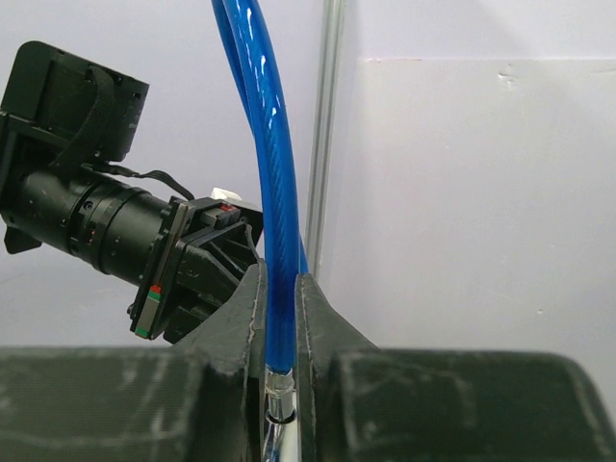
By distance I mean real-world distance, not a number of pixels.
Can you measure the spot at x=86, y=115 to the spot at x=546, y=115? Reply in plain English. The direct distance between the spot at x=86, y=115 and the spot at x=546, y=115 works out to 59.3 cm.
What is the depth value of the spot at x=369, y=20? Reply in plain English. From the viewpoint of this photo, the spot at x=369, y=20 is 80.5 cm away.
Q: distance between the spot at x=369, y=20 and the spot at x=513, y=43? Reply in plain English. The distance from the spot at x=369, y=20 to the spot at x=513, y=43 is 29.3 cm.
